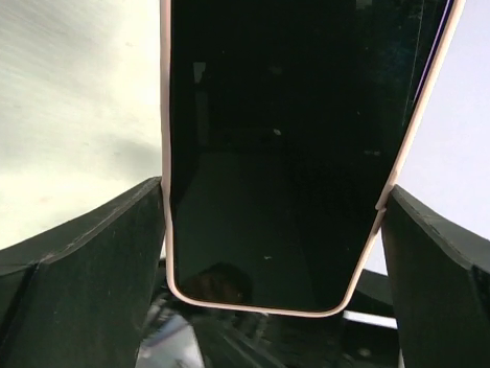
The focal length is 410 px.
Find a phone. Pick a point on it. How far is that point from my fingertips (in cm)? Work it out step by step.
Where the fingertips would meet: at (273, 190), depth ≈ 14.9 cm
Phone: at (308, 18), depth ≈ 10.2 cm
Forward = object depth − fingertip depth = 10.2 − 14.9 = -4.7 cm
Right of the fingertips ≈ 1.0 cm
Down from the fingertips ≈ -4.8 cm
Distance = √(forward² + right² + down²) = √((-4.7)² + 1.0² + (-4.8)²) = 6.8 cm
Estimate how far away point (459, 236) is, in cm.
9.3
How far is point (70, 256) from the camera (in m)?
0.081
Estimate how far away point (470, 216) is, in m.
0.792
